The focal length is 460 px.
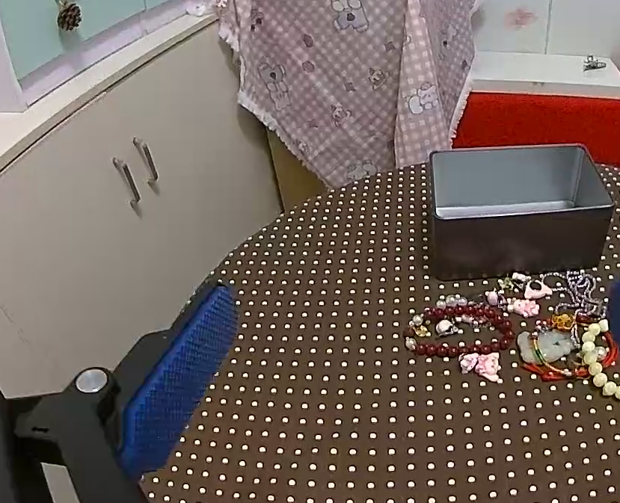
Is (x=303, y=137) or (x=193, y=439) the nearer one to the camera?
(x=193, y=439)

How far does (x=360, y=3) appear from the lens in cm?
91.0

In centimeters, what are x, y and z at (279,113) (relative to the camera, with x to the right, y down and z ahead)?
(-8.7, -35.3, 117.2)

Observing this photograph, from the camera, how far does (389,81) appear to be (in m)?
0.993

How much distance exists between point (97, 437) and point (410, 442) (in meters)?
0.239

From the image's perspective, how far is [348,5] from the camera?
0.924 meters

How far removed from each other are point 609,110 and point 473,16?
62.3cm

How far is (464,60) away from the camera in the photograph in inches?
51.19

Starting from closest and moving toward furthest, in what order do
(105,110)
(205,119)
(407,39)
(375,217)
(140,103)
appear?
(375,217)
(105,110)
(140,103)
(407,39)
(205,119)

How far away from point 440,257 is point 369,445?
6.18 inches

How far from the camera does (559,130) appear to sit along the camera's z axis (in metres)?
1.303

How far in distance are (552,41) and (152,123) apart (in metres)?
1.428

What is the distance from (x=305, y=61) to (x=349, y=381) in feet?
3.016

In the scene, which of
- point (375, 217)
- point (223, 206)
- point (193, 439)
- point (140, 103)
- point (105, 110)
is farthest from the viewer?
point (223, 206)

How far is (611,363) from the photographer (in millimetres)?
267

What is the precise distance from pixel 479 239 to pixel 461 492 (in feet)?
0.610

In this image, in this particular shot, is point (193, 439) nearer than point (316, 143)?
Yes

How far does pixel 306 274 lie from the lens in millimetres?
397

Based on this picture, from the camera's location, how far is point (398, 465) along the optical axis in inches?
10.18

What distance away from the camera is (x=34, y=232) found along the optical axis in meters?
0.633

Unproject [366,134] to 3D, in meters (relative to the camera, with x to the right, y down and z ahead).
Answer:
(0.136, -0.284, 1.097)

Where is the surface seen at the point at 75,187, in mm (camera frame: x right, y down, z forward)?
(-399, -84, 703)

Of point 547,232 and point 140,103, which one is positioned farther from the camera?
point 140,103
